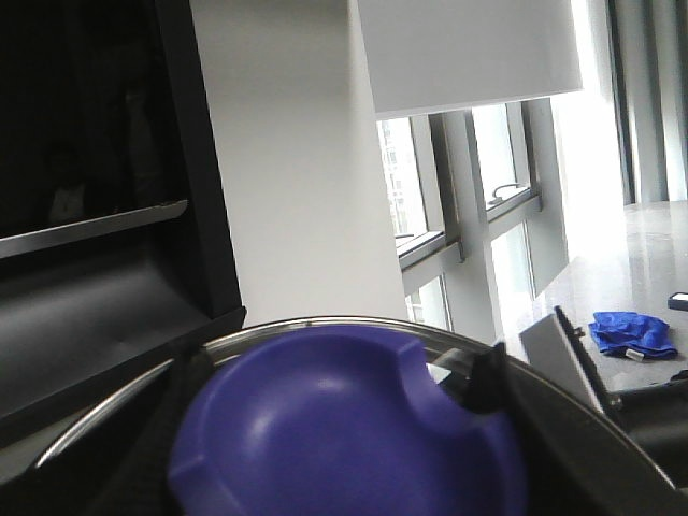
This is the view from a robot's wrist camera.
Camera distance of the surface at (102, 232), in m? Roughly is fine.
Answer: 0.37 m
From the camera, how far is the surface at (208, 75), in m? Roughly is fine.
Answer: 0.52 m
Between the surface at (208, 75) and the surface at (235, 420), what's the distance, in m? Roughly is fine.
Answer: 0.49 m
Range to the surface at (586, 488), in m? Roughly is fine.
Answer: 0.06 m
